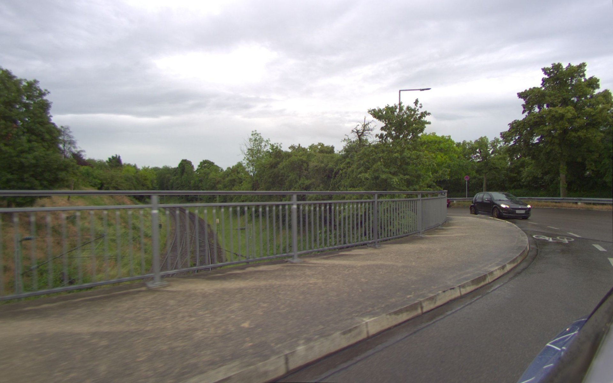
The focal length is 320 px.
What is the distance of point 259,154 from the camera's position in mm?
52543

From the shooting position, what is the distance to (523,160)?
32.6m

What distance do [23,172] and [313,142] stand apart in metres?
48.1

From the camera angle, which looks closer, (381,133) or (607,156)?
(381,133)

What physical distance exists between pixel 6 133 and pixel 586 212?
43.0m

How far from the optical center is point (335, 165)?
23.0 m

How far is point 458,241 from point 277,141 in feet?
149

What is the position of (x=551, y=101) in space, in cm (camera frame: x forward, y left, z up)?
(2344, -1839, 618)

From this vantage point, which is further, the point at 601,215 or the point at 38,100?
the point at 38,100

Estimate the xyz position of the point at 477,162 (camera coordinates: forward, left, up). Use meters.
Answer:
(34.74, -19.24, 2.71)

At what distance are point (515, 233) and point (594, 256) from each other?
2.23m

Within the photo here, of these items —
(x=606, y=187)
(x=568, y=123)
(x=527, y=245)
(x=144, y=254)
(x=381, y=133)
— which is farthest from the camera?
(x=144, y=254)

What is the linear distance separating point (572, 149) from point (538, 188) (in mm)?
7850

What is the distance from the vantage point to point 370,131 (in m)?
19.7

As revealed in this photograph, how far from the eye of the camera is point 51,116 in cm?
2827

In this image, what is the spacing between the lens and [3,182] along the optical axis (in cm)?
2598

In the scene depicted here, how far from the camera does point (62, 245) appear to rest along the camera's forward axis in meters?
30.0

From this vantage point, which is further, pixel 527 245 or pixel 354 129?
pixel 354 129

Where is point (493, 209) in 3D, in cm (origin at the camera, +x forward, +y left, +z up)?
(1761, -1060, -118)

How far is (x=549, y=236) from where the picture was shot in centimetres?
982

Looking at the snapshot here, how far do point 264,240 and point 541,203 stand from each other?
27062 millimetres

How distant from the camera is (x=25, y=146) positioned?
25.9 meters

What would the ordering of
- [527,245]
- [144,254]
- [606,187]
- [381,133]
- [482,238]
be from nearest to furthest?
[527,245] → [482,238] → [381,133] → [606,187] → [144,254]
